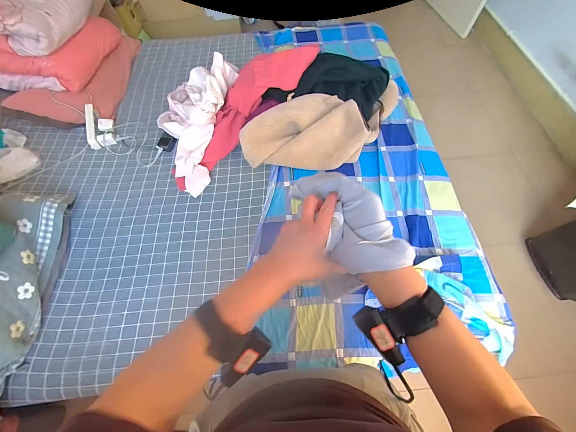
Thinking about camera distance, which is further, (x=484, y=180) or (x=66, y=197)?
(x=484, y=180)

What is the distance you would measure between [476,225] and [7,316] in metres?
2.20

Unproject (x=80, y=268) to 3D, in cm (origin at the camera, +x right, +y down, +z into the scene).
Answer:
(-73.7, 18.6, 88.2)

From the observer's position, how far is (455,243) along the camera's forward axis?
862 millimetres

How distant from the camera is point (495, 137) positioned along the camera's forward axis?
5.127ft

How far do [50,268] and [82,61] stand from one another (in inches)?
38.25

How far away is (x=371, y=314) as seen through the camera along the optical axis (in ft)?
1.01

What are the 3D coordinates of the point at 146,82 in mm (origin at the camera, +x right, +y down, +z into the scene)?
(-746, -707, 1316)

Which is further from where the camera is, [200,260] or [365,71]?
[365,71]

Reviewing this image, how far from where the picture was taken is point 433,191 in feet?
3.11

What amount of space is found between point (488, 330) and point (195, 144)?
1186mm

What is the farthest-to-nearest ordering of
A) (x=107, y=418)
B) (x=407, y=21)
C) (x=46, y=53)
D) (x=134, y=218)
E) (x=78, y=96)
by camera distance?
(x=407, y=21)
(x=78, y=96)
(x=46, y=53)
(x=134, y=218)
(x=107, y=418)

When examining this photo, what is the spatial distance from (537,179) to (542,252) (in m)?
0.47

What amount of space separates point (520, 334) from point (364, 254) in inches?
61.21

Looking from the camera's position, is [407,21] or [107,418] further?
[407,21]

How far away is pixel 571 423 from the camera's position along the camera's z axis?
3.553 feet

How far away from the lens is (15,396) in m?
0.71

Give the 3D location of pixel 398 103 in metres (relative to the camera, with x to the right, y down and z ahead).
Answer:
(0.505, -0.511, 1.135)

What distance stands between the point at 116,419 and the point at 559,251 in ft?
5.16

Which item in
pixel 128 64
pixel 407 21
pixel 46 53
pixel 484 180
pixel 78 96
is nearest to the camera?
pixel 46 53

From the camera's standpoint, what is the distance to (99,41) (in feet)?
4.04

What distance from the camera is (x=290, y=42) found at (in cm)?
138.1

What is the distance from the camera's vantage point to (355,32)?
4.546ft
